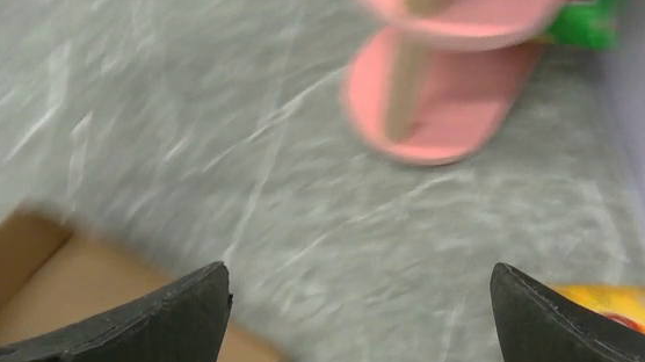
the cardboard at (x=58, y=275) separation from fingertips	40.9 centimetres.
